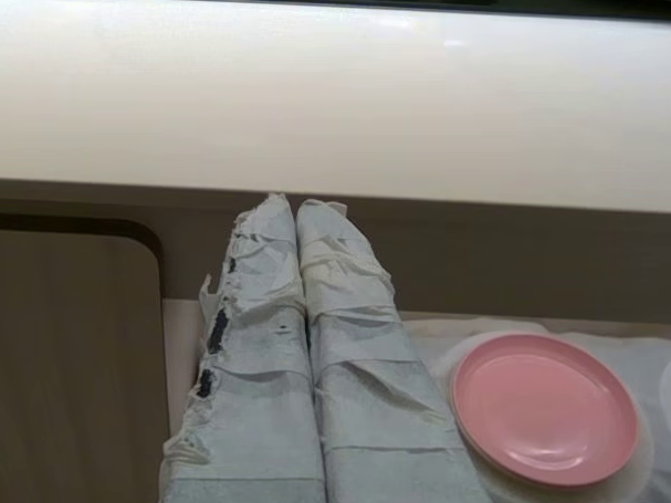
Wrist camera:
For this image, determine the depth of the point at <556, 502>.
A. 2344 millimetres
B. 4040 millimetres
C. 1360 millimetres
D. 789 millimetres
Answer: D.
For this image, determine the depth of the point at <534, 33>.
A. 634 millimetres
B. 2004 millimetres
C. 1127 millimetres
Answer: A.
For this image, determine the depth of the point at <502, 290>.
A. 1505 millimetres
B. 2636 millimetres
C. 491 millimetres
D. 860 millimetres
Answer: C.
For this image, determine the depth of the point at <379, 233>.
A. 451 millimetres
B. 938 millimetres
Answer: A.
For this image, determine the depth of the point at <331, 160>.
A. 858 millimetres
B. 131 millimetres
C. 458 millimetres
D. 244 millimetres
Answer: C.
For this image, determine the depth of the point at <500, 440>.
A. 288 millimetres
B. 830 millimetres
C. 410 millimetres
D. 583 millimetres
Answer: B.
